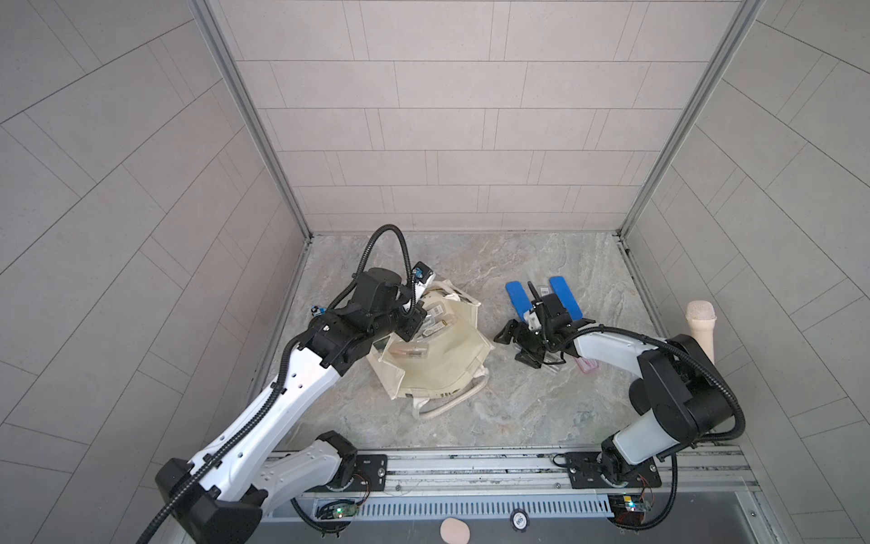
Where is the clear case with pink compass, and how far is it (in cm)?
(399, 350), 88.2 cm
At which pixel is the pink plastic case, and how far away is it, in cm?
(585, 364), 88.1 cm
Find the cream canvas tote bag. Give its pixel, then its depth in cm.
(443, 367), 83.2 cm
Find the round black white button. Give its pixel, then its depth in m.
(518, 518), 0.682 m
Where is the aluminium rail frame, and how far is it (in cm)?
(527, 485), 72.5 cm
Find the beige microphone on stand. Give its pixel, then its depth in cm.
(701, 315), 64.0 cm
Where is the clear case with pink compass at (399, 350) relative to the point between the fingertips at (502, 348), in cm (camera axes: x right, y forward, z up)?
-27.6, -1.9, -0.1
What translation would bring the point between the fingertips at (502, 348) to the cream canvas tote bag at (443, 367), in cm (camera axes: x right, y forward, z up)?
-15.8, -6.9, -2.9
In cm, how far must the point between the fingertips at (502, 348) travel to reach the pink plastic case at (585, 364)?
21.9
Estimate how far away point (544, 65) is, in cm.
82.9
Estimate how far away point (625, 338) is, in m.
0.562
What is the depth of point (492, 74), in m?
0.840
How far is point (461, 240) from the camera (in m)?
1.195
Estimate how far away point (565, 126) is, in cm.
95.0
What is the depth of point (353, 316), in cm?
51.8
